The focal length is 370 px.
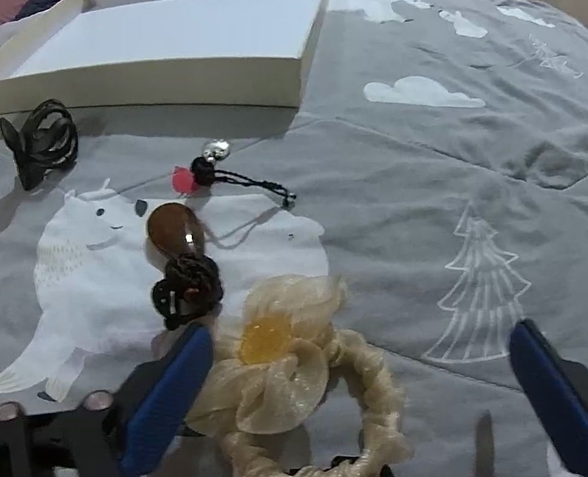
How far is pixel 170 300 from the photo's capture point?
129 millimetres

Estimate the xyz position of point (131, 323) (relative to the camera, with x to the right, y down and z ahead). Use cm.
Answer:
(-6.8, 3.5, 14.2)

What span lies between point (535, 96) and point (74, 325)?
0.32 m

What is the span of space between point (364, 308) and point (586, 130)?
21.5 centimetres

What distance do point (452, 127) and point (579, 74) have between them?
19.3cm

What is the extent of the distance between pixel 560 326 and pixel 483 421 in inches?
2.24

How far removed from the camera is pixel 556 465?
9.5cm

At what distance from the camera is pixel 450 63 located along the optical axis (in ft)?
0.81

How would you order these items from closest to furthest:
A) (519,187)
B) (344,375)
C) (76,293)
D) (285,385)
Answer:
(285,385)
(344,375)
(76,293)
(519,187)

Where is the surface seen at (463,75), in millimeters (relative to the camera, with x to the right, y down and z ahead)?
(123, -122, 239)

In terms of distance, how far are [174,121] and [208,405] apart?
168 mm

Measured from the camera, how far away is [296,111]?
0.21 m

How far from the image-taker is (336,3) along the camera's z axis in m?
0.32

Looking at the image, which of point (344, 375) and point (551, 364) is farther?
point (344, 375)

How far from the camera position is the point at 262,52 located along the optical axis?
10.17 inches

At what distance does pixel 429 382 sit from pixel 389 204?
85mm

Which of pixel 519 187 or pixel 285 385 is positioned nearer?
pixel 285 385

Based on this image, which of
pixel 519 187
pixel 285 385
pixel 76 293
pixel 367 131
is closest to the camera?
pixel 285 385

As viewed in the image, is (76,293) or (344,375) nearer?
(344,375)

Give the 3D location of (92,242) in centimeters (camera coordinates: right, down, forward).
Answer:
(-10.0, 0.3, 16.5)

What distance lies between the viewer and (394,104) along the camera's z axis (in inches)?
8.52

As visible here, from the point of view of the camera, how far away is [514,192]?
0.565 feet

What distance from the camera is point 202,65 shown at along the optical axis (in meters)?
0.20
